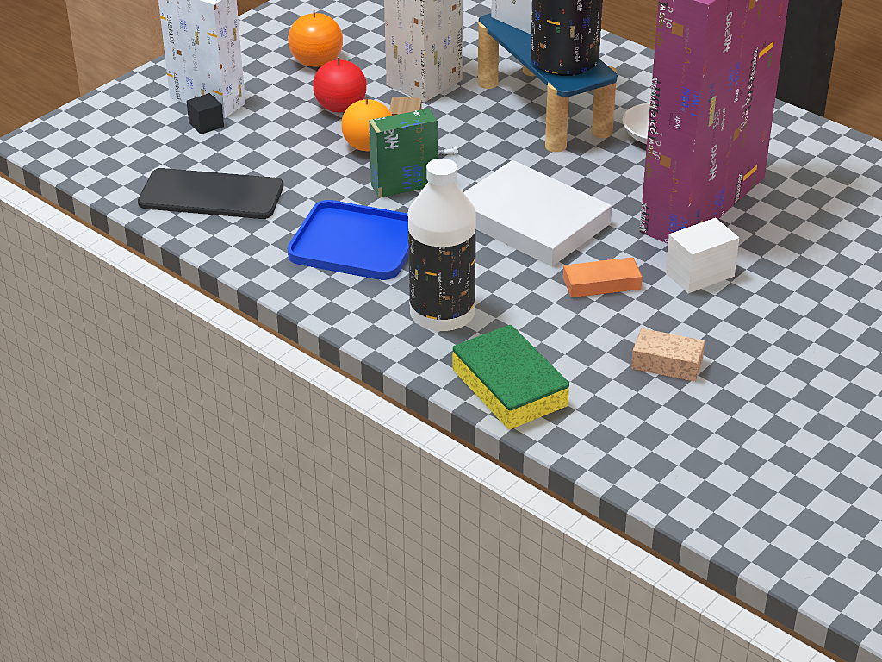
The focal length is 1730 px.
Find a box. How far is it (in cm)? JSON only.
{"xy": [536, 212], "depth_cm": 192.7}
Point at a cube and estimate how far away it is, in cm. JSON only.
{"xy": [205, 113], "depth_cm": 209.1}
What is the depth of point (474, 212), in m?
1.748
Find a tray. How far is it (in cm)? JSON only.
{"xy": [352, 240], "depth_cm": 192.7}
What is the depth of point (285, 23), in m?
2.319
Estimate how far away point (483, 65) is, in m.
2.166
